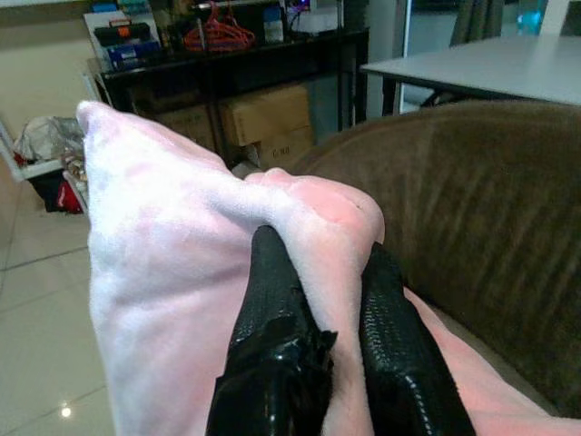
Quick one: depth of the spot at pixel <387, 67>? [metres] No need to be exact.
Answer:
1.01 m
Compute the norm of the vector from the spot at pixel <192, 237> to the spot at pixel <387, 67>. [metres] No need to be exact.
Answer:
1.03 m
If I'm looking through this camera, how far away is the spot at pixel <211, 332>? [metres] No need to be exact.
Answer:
0.12 m
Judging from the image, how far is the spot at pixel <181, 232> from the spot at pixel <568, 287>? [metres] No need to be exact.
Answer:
0.57 m
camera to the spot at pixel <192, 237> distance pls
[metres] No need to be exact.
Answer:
0.12 m
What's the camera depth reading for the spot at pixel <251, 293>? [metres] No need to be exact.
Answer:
0.07 m
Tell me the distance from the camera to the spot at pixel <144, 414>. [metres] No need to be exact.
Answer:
0.12 m
